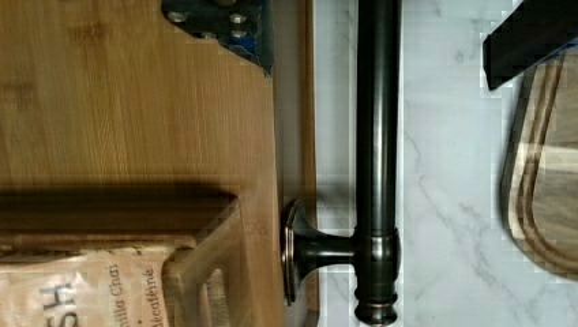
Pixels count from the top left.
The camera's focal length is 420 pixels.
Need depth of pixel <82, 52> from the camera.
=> about 7.3 in
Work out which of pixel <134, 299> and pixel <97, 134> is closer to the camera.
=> pixel <134, 299>
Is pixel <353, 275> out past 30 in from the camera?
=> no
